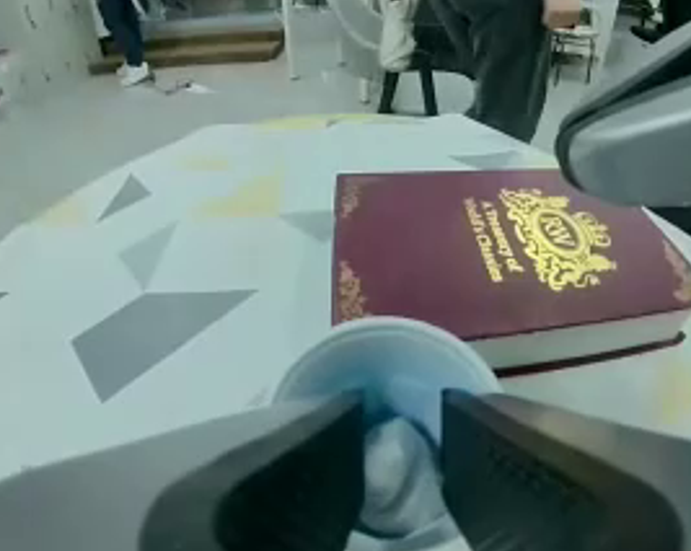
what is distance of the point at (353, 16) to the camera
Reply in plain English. From the lens, the point at (353, 16) is about 1117 millimeters away.
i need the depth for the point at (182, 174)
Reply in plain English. Along the camera's viewing axis, the point at (182, 174) is 359 millimeters out.
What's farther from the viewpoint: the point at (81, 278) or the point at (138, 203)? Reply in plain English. Of the pair the point at (81, 278) and the point at (138, 203), the one farther out is the point at (138, 203).
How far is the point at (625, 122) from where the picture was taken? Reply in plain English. Looking through the camera, the point at (625, 122) is about 79 millimeters away.
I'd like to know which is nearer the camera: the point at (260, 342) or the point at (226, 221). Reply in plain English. In this photo, of the point at (260, 342) and the point at (226, 221), the one closer to the camera is the point at (260, 342).
